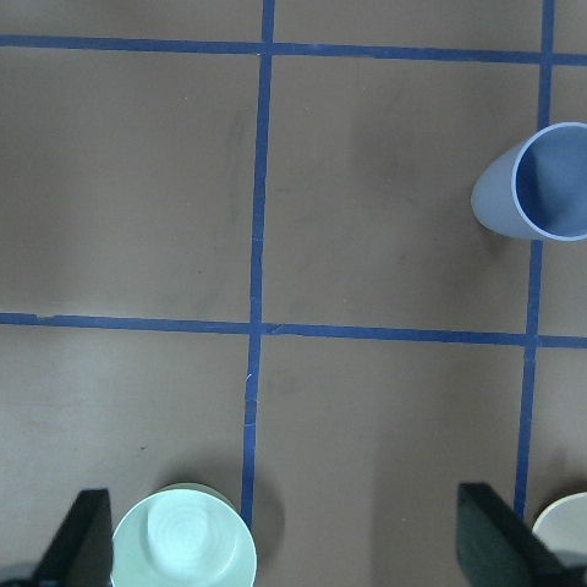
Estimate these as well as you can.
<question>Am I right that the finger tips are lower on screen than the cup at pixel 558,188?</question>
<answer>yes</answer>
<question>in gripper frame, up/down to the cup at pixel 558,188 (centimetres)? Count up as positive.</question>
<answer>+11.1</answer>
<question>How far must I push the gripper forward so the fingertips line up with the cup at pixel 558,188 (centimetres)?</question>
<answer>30.5</answer>
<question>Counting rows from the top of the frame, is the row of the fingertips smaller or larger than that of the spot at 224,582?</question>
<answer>smaller</answer>
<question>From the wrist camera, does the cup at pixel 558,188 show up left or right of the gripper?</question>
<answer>right</answer>
